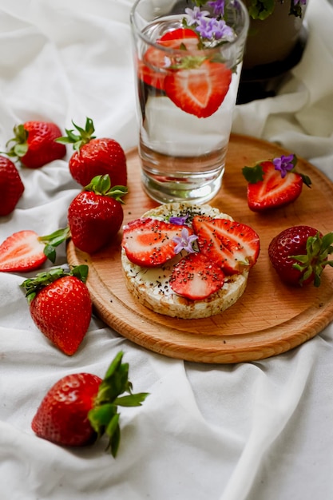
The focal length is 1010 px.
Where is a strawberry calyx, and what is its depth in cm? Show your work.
Location: (112, 401)
Edges: (106, 449), (123, 353)
Size in the image = √((123 − 106)² + (449 − 353)²) = 97 px
Real size ≈ 5.0 cm
Depth = focal length × real size ÷ size in the image = 1010 × 5.0 ÷ 97 = 52.1 cm
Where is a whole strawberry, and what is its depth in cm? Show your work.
Location: (86, 407)
Edges: (36, 433), (131, 384)
Size in the image = √((131 − 36)² + (433 − 384)²) = 107 px
Real size ≈ 5.6 cm
Depth = focal length × real size ÷ size in the image = 1010 × 5.6 ÷ 107 = 52.9 cm
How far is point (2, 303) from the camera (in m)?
0.608
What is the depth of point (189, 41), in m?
0.603
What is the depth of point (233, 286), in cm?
59.2
